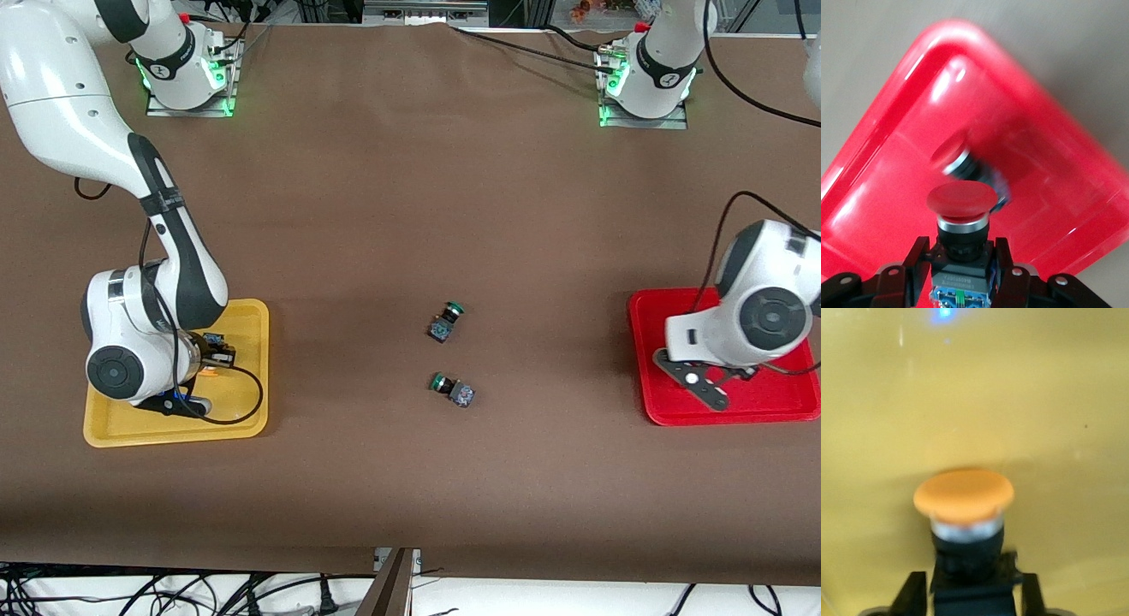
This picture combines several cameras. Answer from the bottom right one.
What is the depth value of the spot at pixel <855, 550>, in millimetres? No need to be exact. 176
Can you tell how far the orange-capped switch at <966, 518> is from the camera, in millimetres? No need to be exact. 136
What's the camera's distance to the spot at pixel <1051, 491>, in millimetres? No need to be exact. 165
Find the distance between the spot at pixel <990, 499> and the camera. Report lengths in millimetres. No need to be exact. 139
How far into the scene is the spot at pixel <849, 574>, counting from the camera, in millimetres? No need to be exact. 182
What's the depth of the spot at pixel <1005, 515> in this frame, in millimetres? No need to be exact. 170
Checking: how far is the spot at pixel <1015, 359> from my camera right now, in millimetres? No need to be exact. 138
